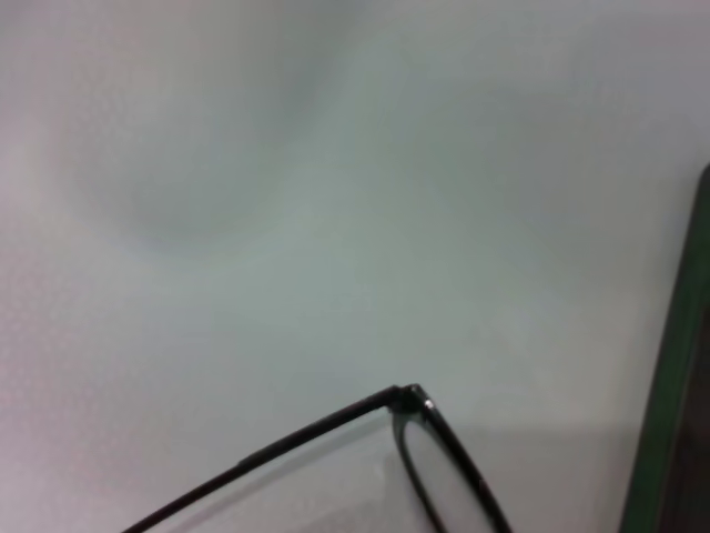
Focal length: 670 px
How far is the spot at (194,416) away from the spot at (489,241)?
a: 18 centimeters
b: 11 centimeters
b

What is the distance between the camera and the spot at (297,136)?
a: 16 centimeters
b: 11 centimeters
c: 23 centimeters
c

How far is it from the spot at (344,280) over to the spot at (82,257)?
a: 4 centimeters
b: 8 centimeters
b

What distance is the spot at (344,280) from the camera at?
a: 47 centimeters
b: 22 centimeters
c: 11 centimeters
b

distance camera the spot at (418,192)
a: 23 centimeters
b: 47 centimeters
a

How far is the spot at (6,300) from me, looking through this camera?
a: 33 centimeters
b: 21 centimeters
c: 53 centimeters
b

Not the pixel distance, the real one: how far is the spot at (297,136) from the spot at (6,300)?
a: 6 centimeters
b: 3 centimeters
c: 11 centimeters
c

